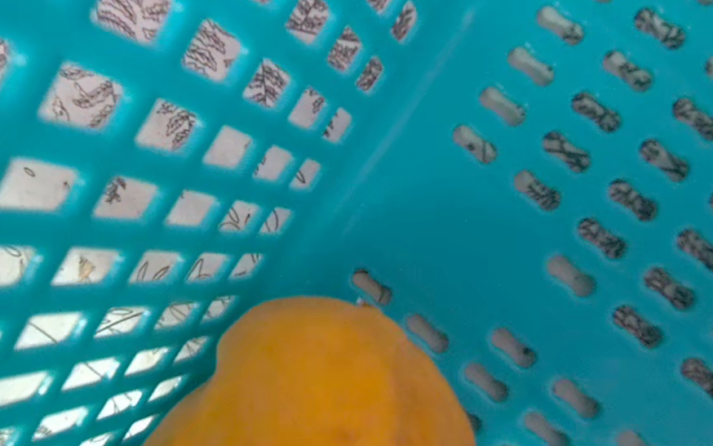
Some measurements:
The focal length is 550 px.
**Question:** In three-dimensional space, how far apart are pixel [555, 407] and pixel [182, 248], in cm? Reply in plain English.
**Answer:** Taking depth into account, pixel [555, 407] and pixel [182, 248] are 8.4 cm apart.

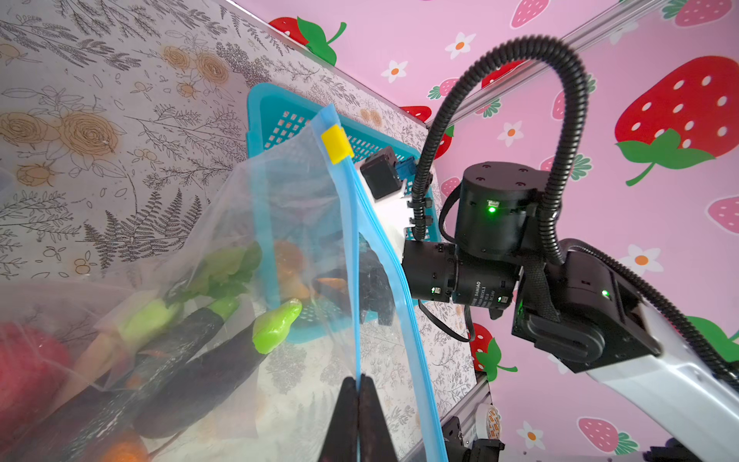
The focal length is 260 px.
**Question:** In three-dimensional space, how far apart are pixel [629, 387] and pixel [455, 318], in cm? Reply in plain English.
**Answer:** Taking depth into account, pixel [629, 387] and pixel [455, 318] are 49.7 cm apart.

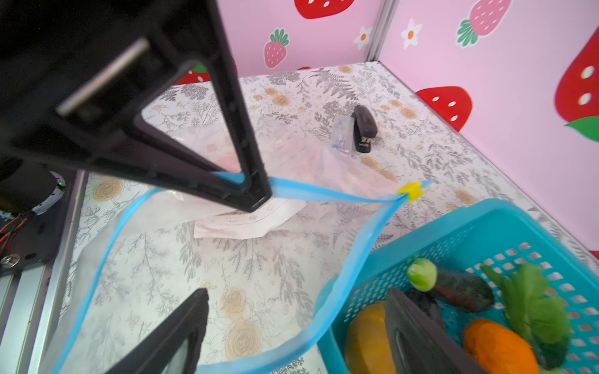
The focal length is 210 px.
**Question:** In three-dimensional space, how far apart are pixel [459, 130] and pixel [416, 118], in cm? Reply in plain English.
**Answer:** Taking depth into account, pixel [459, 130] and pixel [416, 118] are 11.2 cm apart.

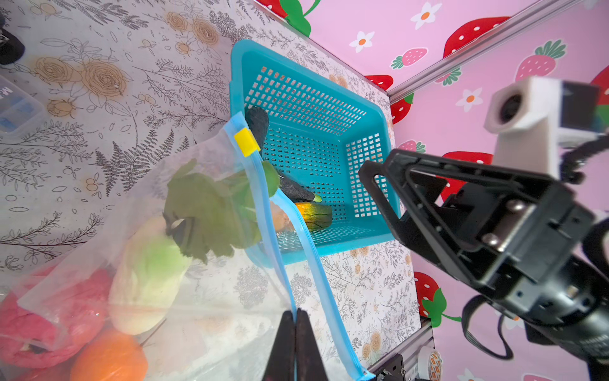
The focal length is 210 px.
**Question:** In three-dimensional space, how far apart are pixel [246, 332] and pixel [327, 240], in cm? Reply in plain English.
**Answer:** Taking depth into account, pixel [246, 332] and pixel [327, 240] are 16.3 cm apart.

